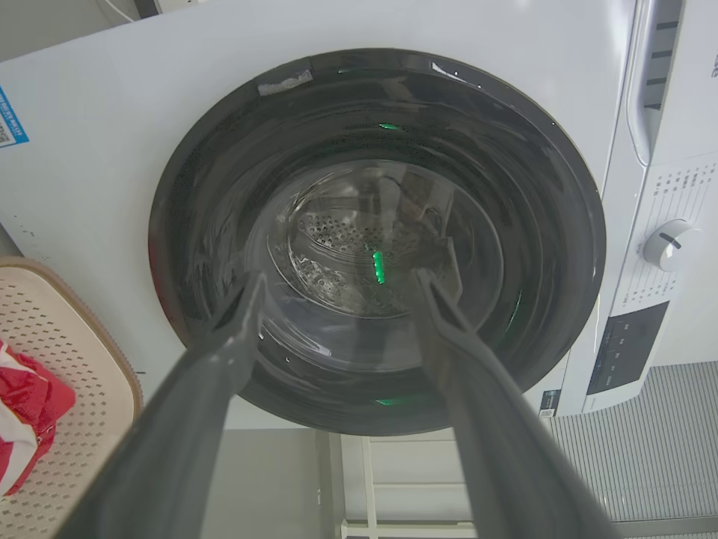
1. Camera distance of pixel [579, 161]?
345 millimeters
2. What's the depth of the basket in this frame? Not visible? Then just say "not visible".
436 millimeters
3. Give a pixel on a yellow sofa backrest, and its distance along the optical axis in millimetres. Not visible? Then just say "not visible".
not visible
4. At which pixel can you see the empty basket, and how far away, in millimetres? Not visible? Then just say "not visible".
not visible
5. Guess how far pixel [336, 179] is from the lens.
408 millimeters
